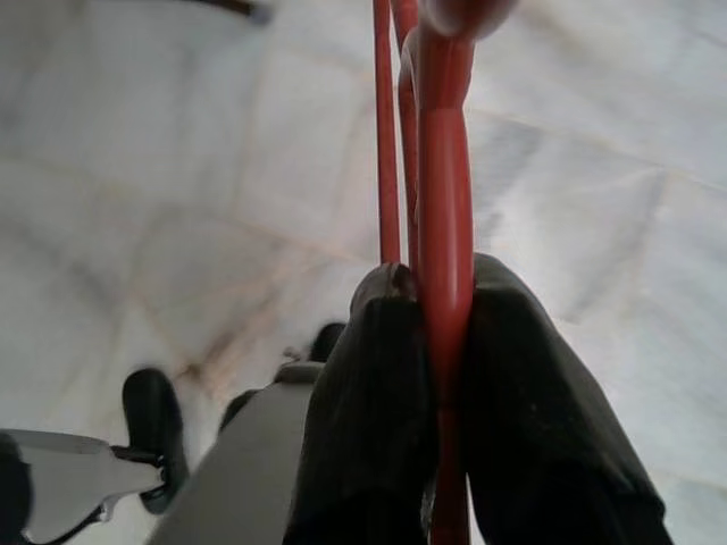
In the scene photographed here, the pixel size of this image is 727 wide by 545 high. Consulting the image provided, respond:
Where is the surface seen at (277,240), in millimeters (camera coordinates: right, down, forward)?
(-117, -38, 651)

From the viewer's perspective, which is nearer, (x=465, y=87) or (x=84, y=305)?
(x=465, y=87)

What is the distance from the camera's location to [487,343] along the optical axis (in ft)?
0.208

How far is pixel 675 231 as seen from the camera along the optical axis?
650 mm

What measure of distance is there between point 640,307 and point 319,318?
45.1 centimetres

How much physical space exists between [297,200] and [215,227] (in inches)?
4.80

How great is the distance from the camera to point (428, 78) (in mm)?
72

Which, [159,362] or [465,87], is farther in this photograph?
[159,362]

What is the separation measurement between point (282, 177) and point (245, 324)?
0.695 feet

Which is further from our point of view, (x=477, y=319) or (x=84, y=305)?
(x=84, y=305)

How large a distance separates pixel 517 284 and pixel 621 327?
67.4 centimetres

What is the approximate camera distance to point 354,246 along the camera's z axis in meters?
0.648

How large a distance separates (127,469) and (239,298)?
247 millimetres

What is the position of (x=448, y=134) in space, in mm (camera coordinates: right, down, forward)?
(14, -21, 74)

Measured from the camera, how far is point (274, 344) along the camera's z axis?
64.6cm

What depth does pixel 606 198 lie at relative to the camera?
0.654m

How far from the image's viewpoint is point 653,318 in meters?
0.649

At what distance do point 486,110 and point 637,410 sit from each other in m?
0.473

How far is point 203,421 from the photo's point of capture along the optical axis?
64.7 cm

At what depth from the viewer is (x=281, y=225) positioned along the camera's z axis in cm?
65.2

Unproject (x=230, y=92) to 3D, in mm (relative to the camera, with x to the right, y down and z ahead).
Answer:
(-189, -253, 670)
